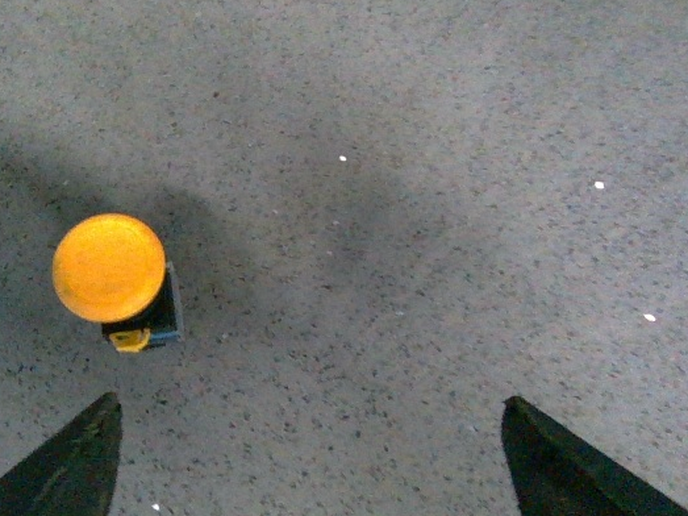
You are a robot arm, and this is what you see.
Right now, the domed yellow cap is 9.3 cm from the gripper tips.
